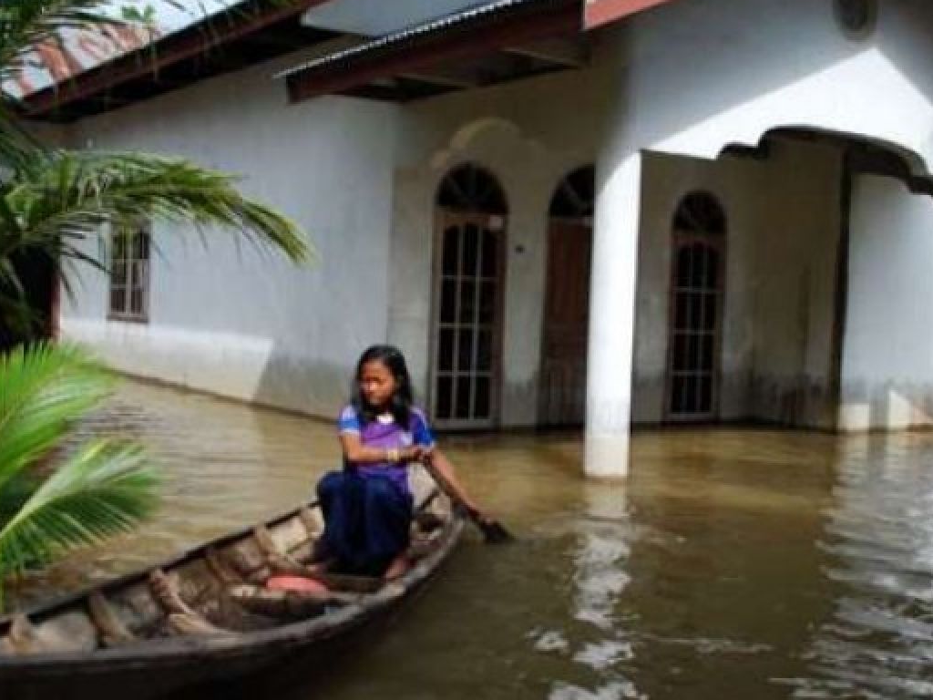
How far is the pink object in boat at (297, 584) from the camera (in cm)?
584.4
